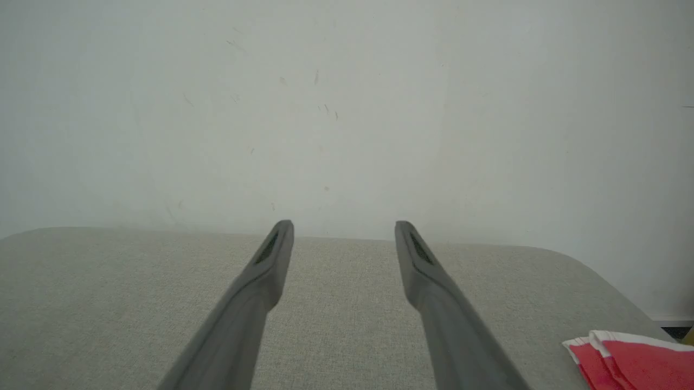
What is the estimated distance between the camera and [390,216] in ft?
1.91

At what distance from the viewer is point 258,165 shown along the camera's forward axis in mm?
558

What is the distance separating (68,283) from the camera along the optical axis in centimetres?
31.7

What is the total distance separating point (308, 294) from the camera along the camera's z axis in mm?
322

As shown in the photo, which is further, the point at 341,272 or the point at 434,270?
the point at 341,272

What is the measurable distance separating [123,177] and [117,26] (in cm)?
32.0

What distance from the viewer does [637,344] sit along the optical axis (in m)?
0.22

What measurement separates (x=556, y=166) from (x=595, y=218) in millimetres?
161

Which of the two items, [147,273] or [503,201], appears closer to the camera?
[147,273]

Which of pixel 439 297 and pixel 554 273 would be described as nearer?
pixel 439 297

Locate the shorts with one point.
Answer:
[640, 359]

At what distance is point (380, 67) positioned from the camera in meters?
0.45

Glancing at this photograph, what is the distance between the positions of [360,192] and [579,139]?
416mm

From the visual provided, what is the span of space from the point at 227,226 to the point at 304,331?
1.450ft

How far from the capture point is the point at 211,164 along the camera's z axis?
567 mm

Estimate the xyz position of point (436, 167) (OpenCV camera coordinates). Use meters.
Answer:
(0.177, -0.049, 0.524)

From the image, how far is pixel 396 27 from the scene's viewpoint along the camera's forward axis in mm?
424

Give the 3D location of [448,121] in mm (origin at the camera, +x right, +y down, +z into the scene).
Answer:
(185, -129, 481)
